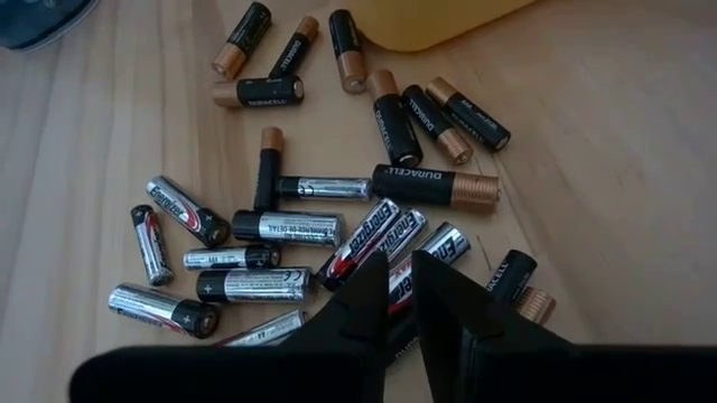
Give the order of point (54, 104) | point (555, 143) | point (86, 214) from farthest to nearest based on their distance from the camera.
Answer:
point (54, 104) > point (86, 214) > point (555, 143)

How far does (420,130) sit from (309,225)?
6.6cm

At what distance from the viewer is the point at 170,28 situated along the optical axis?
25.0 cm

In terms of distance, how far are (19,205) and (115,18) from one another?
15.6 centimetres

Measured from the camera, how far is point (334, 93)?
0.613 ft

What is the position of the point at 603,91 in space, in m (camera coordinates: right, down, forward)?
(0.101, -0.048, 0.150)

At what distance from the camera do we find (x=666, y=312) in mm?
115

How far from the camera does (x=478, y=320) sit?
0.210 feet

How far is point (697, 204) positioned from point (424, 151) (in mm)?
98

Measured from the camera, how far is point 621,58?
0.153 meters

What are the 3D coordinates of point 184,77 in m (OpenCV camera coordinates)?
(-0.110, -0.079, 0.224)

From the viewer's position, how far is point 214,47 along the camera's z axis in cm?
22.8

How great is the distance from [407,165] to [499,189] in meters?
0.038

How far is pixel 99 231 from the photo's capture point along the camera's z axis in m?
0.192

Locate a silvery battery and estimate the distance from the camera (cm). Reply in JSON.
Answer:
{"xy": [440, 243], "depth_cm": 13.2}

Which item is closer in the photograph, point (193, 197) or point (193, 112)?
point (193, 197)

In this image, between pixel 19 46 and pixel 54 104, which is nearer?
pixel 54 104

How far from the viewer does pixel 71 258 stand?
18.9 cm
